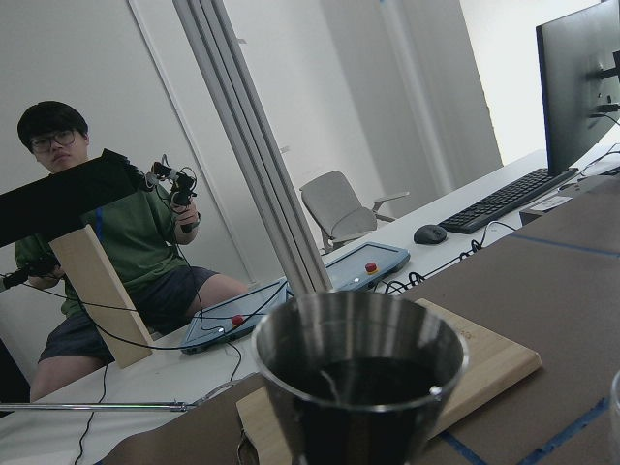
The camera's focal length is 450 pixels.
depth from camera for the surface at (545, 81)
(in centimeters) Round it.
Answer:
90 centimeters
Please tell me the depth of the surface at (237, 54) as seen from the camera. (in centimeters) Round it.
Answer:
64 centimeters
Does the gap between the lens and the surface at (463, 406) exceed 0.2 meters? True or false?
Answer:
true
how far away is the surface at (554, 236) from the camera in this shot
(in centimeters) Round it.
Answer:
79 centimeters
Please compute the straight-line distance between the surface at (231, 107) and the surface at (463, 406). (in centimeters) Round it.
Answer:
49 centimeters
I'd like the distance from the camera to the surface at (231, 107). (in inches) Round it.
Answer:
25 inches
